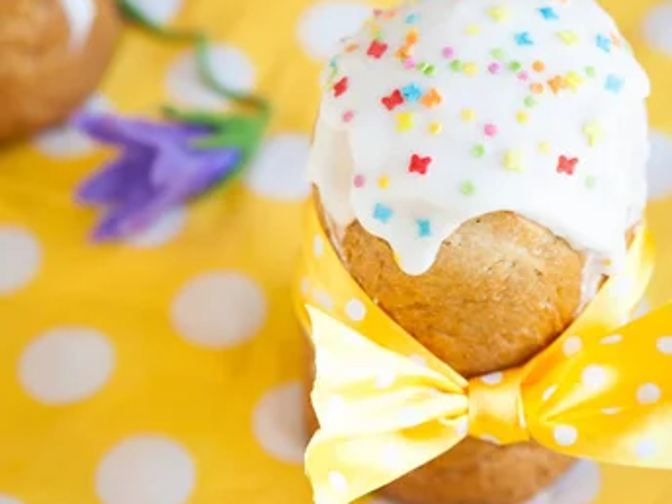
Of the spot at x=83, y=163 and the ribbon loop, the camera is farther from the spot at x=83, y=163.
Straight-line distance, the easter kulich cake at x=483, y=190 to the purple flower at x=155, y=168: 5.3 in.
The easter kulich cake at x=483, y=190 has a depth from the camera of 18.1 in.
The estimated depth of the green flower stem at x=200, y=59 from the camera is 24.3 in.
